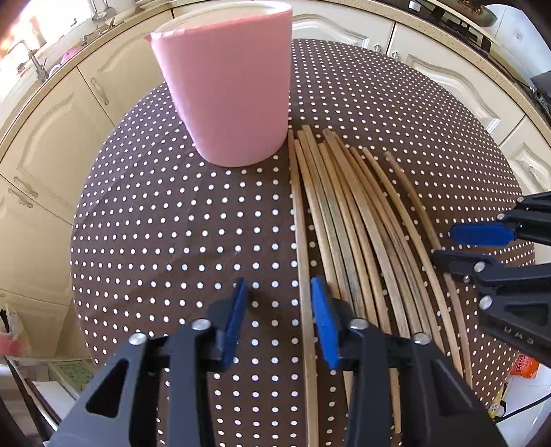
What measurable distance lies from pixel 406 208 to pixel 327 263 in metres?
0.08

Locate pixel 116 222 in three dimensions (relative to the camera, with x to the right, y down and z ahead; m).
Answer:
(-0.139, -0.002, 0.152)

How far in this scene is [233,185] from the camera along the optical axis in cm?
15.8

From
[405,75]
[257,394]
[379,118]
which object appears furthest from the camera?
[405,75]

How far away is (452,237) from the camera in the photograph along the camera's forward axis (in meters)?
0.14

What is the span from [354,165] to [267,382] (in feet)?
0.53

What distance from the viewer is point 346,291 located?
113 millimetres

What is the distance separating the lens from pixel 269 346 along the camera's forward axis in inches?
4.59

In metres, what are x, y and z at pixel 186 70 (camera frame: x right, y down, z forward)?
(-0.045, -0.077, 0.081)

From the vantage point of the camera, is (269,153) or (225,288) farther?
(269,153)

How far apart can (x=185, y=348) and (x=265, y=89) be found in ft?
0.43

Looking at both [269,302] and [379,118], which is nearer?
[269,302]

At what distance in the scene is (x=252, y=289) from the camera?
0.13m

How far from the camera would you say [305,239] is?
132 mm

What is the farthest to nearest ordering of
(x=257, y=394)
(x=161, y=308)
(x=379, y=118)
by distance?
(x=379, y=118), (x=161, y=308), (x=257, y=394)

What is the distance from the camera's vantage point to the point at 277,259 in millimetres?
136

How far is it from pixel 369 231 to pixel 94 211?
0.24 meters

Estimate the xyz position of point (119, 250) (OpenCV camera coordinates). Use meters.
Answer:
(-0.128, 0.021, 0.143)

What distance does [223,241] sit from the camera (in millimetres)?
143

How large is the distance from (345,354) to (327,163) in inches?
4.81

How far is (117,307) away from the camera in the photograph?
4.96 inches

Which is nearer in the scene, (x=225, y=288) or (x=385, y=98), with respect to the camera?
(x=225, y=288)

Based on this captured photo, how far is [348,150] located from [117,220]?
205mm
